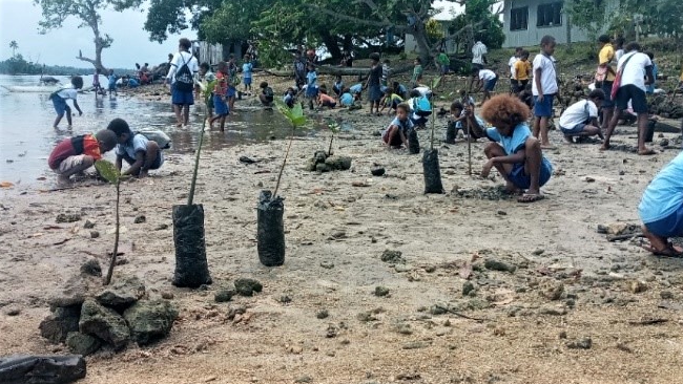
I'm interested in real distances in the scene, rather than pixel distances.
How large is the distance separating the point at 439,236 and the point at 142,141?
14.6 ft

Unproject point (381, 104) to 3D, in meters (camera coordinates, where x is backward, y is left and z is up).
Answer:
(-19.93, -1.18, 2.56)

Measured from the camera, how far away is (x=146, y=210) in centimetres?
655

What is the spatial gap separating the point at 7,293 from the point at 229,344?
167cm

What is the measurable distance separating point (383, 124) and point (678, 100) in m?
7.21

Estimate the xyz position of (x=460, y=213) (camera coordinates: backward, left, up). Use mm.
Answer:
(-6159, -1074, -194)

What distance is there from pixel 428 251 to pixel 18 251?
3050mm

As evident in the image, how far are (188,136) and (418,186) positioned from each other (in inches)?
282

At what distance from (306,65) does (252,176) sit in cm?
1798

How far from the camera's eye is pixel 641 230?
5.27 meters

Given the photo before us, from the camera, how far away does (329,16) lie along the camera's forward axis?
2602 cm

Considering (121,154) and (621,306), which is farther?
(121,154)

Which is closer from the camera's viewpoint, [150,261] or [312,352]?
[312,352]

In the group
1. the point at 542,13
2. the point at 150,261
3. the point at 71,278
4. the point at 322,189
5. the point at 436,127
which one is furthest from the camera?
the point at 542,13

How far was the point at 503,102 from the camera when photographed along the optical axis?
21.2 feet

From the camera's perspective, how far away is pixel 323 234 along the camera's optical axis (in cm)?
550

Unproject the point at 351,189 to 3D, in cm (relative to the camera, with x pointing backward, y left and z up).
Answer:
(-751, -11, 3)

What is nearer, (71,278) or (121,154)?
(71,278)

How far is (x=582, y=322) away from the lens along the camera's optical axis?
3575 mm

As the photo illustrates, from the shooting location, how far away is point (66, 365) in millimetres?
3001

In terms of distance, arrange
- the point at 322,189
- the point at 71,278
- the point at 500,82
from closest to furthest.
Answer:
1. the point at 71,278
2. the point at 322,189
3. the point at 500,82

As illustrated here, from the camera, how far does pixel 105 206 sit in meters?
6.84

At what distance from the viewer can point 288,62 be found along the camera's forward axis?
2662 cm
